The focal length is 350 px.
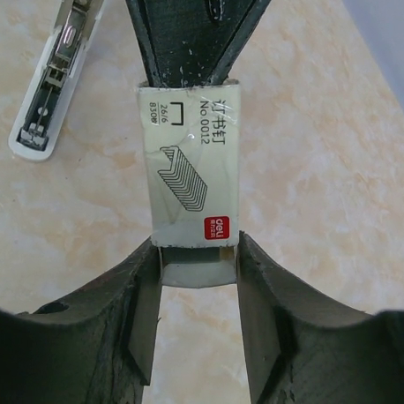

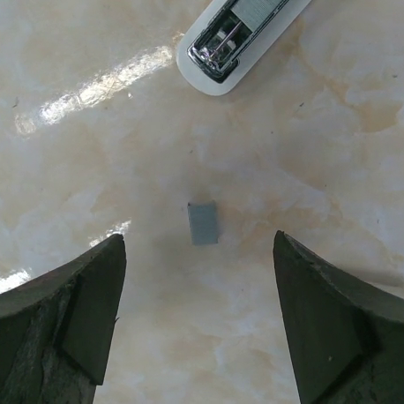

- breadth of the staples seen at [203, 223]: 0.015 m.
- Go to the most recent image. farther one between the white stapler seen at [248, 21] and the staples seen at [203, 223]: The staples.
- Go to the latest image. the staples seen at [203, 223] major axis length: 0.022 m.
